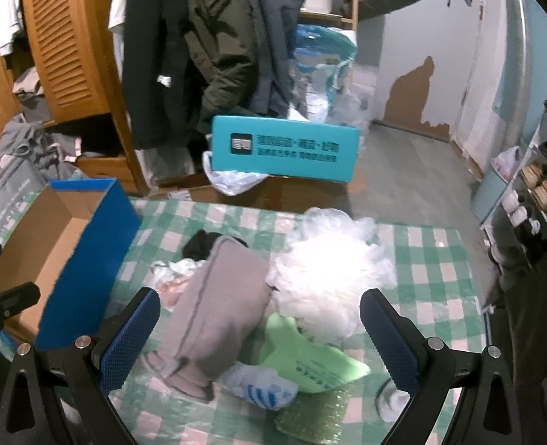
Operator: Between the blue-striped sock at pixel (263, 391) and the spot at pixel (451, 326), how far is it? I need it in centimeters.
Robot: 29.7
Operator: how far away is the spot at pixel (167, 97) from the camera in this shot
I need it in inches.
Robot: 21.8
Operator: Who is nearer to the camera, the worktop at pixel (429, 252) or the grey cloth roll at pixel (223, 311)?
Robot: grey cloth roll
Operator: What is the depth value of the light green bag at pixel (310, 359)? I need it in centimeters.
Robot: 24.5
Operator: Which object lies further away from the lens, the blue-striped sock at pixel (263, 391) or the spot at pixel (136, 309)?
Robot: blue-striped sock at pixel (263, 391)
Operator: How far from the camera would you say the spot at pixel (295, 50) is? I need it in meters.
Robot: 0.466
